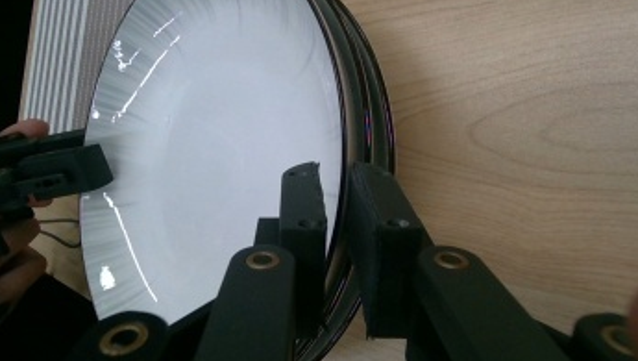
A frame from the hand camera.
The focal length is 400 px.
Prompt: Estimate the true distance between pixel (195, 36) and pixel (98, 180). I need it in inches.
Response: 3.6 inches.

Prompt: Work out how far pixel (128, 234) is from the camera's viewpoint. I need it in inches.
Response: 8.6 inches.

Prompt: I'd like the distance from the camera to pixel (98, 180). I need it in inches.
Response: 8.2 inches.

Prompt: Pixel (248, 200) — depth (inches)?
Response: 7.1 inches.

Prompt: depth check: pixel (424, 12) vs pixel (476, 258), which is farther
Response: Pixel (424, 12).

Prompt: How distant is pixel (128, 234) from pixel (248, 200) (inches)?
Response: 3.4 inches.

